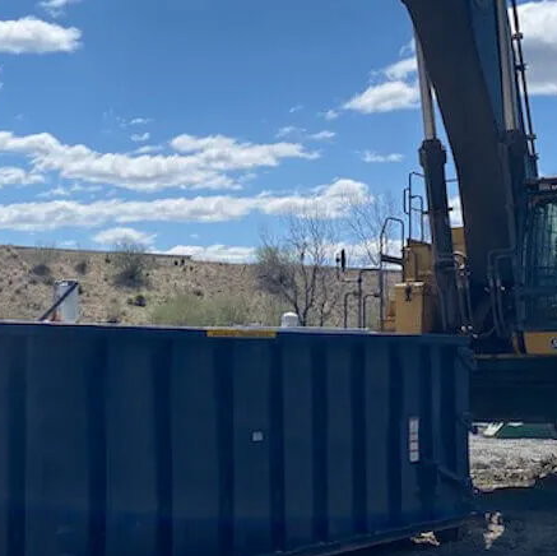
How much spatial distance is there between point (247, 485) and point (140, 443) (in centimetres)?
112

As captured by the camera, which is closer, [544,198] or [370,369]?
[370,369]

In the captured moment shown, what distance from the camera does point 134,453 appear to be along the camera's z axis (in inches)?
293

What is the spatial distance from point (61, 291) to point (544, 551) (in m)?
5.07

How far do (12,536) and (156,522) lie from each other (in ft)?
3.80

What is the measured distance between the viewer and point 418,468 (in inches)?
390

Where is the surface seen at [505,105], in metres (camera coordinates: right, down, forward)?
(2.45, -1.86, 12.40)

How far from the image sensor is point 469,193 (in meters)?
12.5

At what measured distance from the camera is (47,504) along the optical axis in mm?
6877

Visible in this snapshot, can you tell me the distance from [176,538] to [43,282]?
58068 mm

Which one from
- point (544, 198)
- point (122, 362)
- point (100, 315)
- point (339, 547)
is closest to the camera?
point (122, 362)

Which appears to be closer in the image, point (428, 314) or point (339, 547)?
point (339, 547)

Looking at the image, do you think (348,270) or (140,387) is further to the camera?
(348,270)

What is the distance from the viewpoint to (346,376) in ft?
29.9

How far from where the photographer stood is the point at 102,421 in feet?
23.7

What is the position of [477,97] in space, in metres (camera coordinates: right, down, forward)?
(2.07, -1.87, 11.94)

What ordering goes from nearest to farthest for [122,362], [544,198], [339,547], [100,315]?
[122,362] < [339,547] < [544,198] < [100,315]

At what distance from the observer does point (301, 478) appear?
873 centimetres

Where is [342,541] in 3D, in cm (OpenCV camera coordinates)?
(50, 208, 902)

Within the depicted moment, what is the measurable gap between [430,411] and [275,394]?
2.08m

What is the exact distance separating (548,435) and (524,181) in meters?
9.37

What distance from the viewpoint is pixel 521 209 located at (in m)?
12.5

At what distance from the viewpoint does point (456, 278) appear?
13.0m
